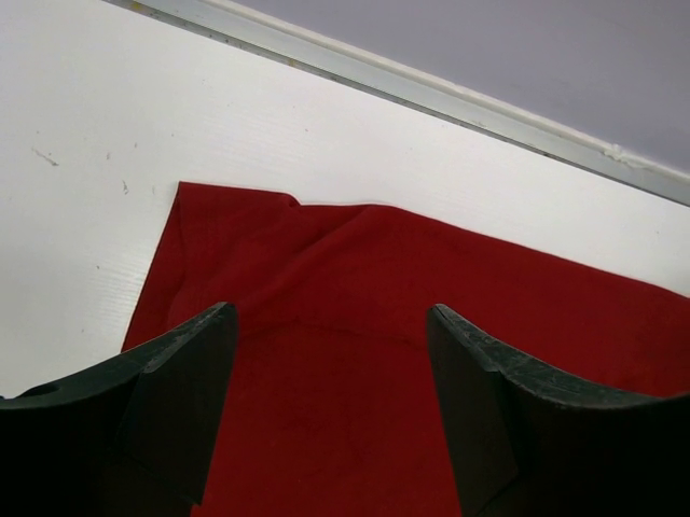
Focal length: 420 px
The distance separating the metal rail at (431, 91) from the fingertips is 11.7 in.
